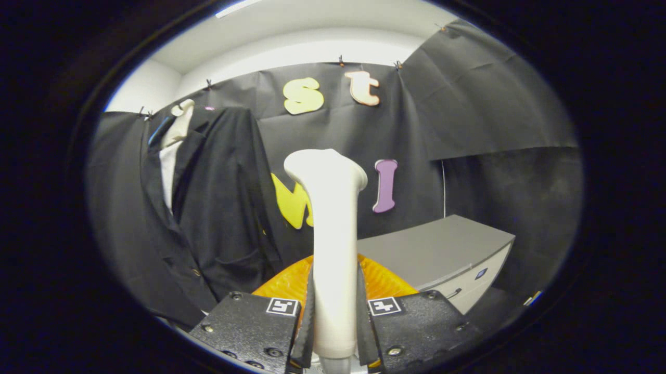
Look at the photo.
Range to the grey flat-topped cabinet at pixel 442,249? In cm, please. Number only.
33.3

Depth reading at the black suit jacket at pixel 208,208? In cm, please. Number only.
24.3

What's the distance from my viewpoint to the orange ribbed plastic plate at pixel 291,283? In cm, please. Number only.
9.0

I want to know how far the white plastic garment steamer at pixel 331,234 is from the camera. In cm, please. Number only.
12.3

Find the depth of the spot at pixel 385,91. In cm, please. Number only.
75.1

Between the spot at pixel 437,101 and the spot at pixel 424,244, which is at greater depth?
spot at pixel 437,101

